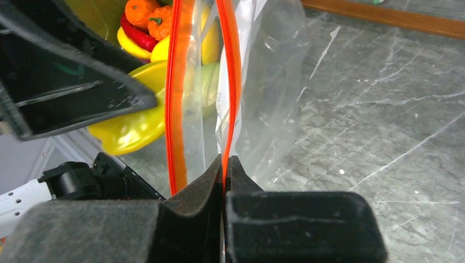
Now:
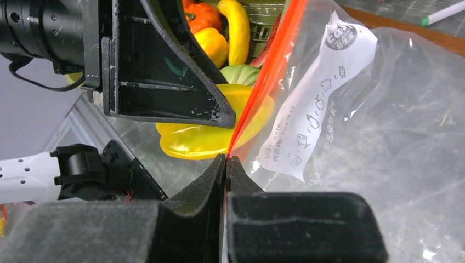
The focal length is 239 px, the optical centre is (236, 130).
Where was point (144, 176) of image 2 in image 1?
[138, 182]
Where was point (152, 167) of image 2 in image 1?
[144, 173]
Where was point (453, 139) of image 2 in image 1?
[413, 105]
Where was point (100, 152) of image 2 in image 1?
[91, 166]
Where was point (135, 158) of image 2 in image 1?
[126, 166]
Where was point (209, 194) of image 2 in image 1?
on the gripper
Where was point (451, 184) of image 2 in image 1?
[415, 145]
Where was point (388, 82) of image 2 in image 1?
[352, 60]
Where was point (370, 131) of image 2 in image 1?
[342, 108]
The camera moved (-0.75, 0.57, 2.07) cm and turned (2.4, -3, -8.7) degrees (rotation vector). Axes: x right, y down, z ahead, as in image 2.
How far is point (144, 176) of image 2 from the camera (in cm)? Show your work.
Same point in image 1: (138, 182)
Lens distortion: small
Corrected for the turn = (138, 182) rotated by (-2.4, 3, 8.7) degrees = (144, 177)
Shift in y = 177 - 176 = 1 px, too small to triangulate
Estimated depth ~ 49.0 cm
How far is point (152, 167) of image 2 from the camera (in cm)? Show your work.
Same point in image 1: (144, 173)
Lens distortion: small
Corrected for the turn = (144, 173) rotated by (-2.4, 3, 8.7) degrees = (151, 169)
Shift in y = 169 - 167 = 2 px, too small to triangulate
Estimated depth ~ 49.1 cm
